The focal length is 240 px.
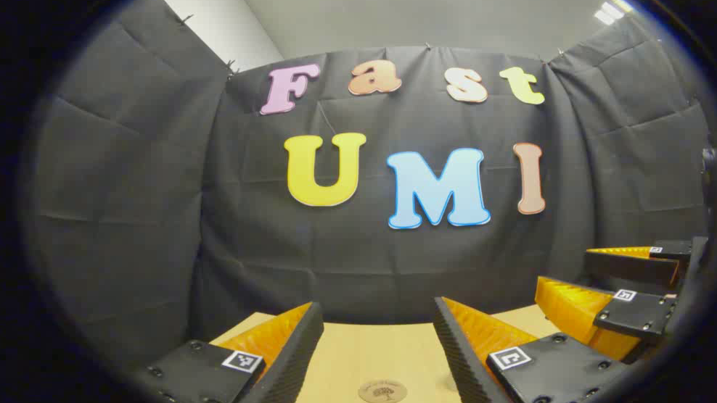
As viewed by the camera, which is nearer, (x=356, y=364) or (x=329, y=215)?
(x=356, y=364)

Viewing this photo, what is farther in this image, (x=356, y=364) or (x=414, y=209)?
(x=414, y=209)

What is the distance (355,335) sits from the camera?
67.6 centimetres

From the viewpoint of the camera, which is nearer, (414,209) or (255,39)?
(414,209)

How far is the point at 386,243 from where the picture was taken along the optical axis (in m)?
0.892

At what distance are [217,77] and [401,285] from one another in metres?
1.693

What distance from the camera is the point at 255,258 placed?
0.953 m

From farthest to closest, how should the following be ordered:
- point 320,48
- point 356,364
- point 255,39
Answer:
point 320,48, point 255,39, point 356,364

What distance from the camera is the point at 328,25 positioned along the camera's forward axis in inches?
71.84

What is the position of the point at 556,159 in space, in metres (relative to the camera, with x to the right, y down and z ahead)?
(0.934, -0.228, 0.788)

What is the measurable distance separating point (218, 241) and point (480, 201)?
121.7 cm

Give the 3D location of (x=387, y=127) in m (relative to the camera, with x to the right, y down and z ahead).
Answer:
(0.125, -0.369, 0.961)

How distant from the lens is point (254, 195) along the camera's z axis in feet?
3.256

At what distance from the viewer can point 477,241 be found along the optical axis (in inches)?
32.66

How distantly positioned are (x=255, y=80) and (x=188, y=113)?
18.08 inches

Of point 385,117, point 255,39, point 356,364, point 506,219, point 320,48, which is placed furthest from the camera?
point 320,48

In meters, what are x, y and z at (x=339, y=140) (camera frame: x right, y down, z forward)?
(-0.082, -0.296, 0.969)

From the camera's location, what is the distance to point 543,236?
2.510ft

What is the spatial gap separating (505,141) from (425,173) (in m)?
0.427

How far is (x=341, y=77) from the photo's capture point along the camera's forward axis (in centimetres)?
103.6

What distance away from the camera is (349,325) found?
2.474 feet

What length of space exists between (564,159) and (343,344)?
125.9 centimetres

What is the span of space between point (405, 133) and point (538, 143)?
0.660 m
